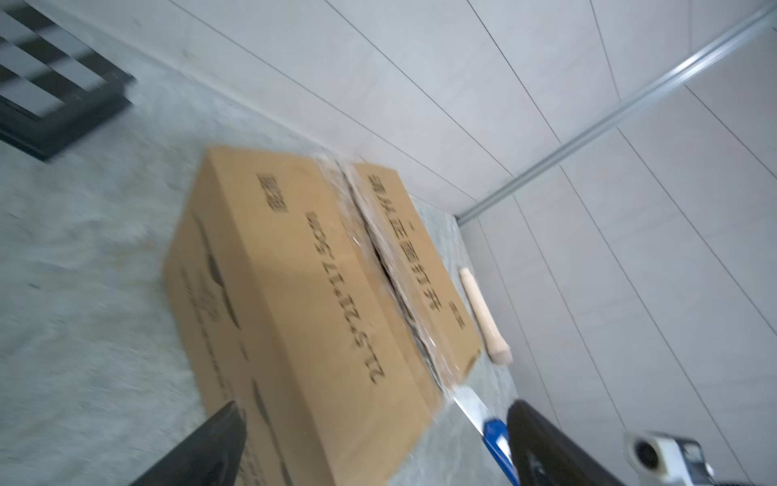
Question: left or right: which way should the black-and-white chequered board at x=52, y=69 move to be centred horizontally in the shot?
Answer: right

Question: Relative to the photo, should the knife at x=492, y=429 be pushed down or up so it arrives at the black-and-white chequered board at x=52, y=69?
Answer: up

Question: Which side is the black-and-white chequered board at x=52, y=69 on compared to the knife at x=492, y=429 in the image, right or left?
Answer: left

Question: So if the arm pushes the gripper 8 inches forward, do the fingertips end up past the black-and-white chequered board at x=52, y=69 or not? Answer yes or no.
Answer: no

